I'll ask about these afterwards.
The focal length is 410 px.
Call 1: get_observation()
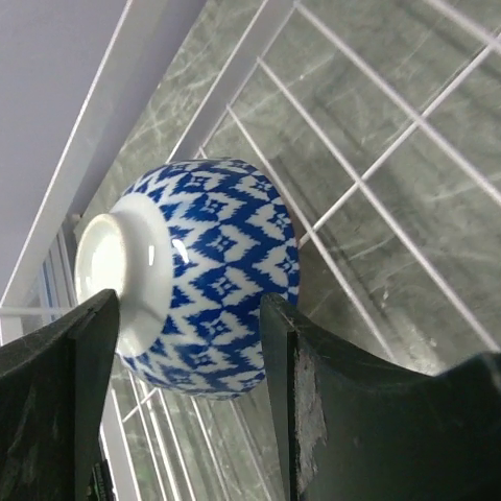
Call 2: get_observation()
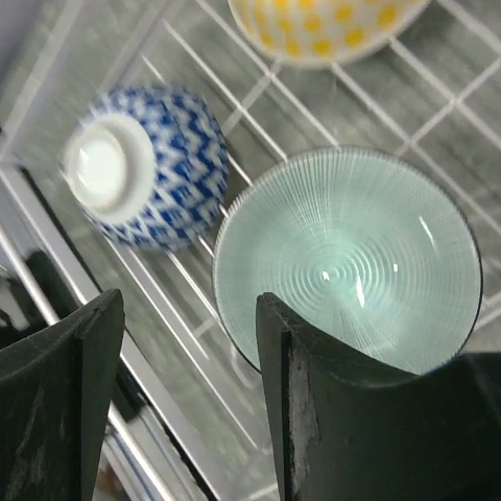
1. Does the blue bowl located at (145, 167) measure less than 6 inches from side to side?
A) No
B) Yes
B
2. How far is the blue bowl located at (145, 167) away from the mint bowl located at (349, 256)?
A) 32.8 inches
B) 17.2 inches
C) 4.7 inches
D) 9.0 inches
C
